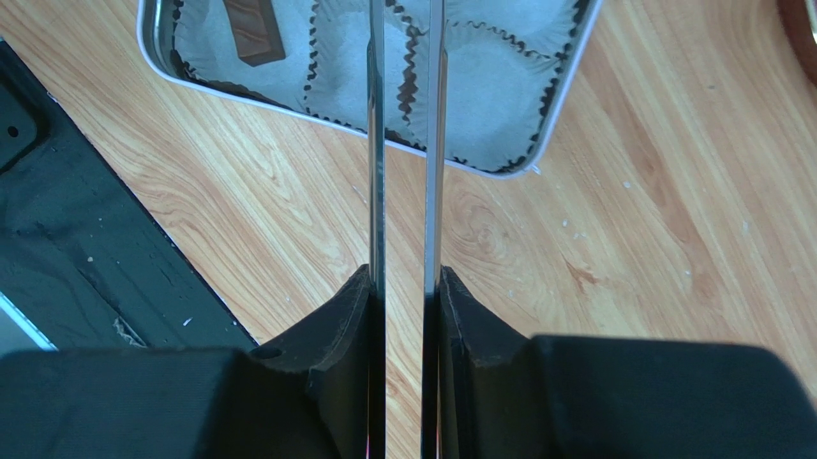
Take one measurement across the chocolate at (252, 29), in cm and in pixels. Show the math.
Actual size ≈ 2.2 cm
Opposite edges: (233, 35), (276, 23)
Size in pixels = sqrt((276 - 233)^2 + (35 - 23)^2) = 45 px
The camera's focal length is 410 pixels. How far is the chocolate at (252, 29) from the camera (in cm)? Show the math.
Distance from the camera = focal length * actual size / size in pixels = 410 * 2.2 / 45 = 20.0 cm
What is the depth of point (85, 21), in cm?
22.7
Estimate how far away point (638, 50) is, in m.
0.22
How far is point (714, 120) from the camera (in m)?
0.22
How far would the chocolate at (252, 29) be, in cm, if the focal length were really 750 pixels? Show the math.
Distance from the camera = focal length * actual size / size in pixels = 750 * 2.2 / 45 = 36.7 cm
